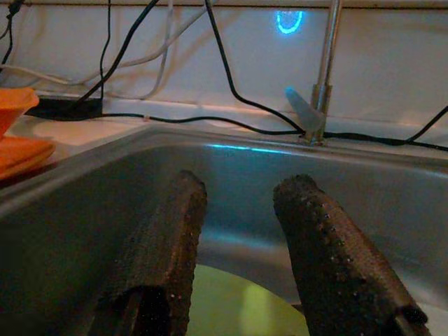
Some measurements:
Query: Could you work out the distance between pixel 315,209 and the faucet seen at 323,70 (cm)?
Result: 38.0 centimeters.
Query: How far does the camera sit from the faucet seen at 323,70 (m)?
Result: 0.403 meters.
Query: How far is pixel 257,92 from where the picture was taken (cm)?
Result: 47.3 centimeters.
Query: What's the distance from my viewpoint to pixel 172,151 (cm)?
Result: 41.2 centimeters.
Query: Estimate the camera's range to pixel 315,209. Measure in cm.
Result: 7.5 centimeters.
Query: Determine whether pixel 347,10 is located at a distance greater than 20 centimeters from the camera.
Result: Yes.
